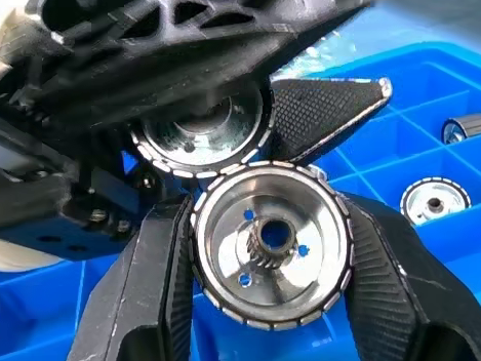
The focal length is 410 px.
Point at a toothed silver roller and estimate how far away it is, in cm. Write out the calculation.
Position in the image: (274, 263)
Edge pixels: (267, 161), (278, 330)
Apparent size = sqrt((278 - 267)^2 + (330 - 161)^2) = 169 px
True size ≈ 3.4 cm
Distance from the camera = focal length * true size / apparent size = 410 * 3.4 / 169 = 8.2 cm
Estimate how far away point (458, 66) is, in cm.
26.5
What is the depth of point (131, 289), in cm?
6.5
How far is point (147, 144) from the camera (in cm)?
10.2
